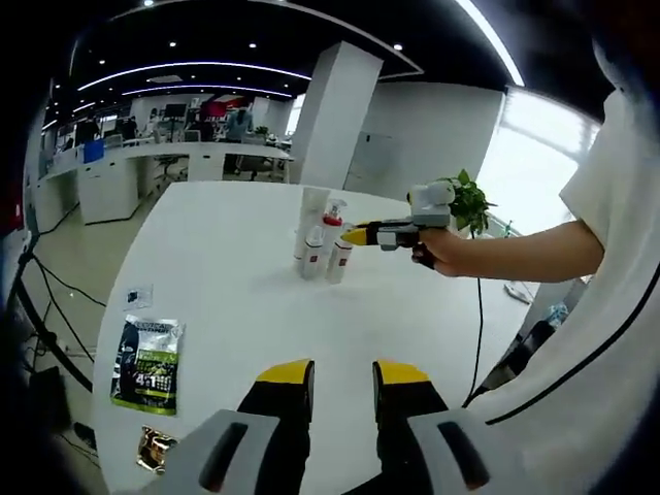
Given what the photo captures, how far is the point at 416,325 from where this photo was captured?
424 millimetres

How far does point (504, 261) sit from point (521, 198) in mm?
2269

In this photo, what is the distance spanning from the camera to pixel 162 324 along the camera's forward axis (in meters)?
0.247

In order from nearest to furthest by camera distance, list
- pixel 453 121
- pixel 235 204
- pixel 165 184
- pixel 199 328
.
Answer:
pixel 199 328 < pixel 235 204 < pixel 453 121 < pixel 165 184

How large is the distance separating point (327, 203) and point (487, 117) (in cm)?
272.6

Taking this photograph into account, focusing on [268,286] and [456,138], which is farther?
[456,138]

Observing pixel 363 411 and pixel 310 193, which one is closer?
pixel 363 411

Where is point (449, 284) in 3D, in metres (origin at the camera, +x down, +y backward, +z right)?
(0.071, -0.627, 0.345)

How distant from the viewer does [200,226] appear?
518 mm

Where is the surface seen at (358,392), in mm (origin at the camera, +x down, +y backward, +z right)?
(184, -268, 26)

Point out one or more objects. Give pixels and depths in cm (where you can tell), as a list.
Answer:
- small card (136,298)
- red collar (332,220): 43.8 cm
- white table (228,310): 32.5 cm
- white tube (305,228): 42.2 cm
- small brown sachet (155,450)
- potted plant (469,199): 90.4 cm

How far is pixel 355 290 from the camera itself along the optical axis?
0.472m

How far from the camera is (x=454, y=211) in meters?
0.981

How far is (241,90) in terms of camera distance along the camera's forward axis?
4150mm

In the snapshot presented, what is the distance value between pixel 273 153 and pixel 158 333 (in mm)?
2592

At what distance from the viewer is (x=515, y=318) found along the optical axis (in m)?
0.561

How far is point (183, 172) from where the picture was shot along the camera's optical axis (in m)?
3.019

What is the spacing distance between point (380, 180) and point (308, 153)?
4.080ft
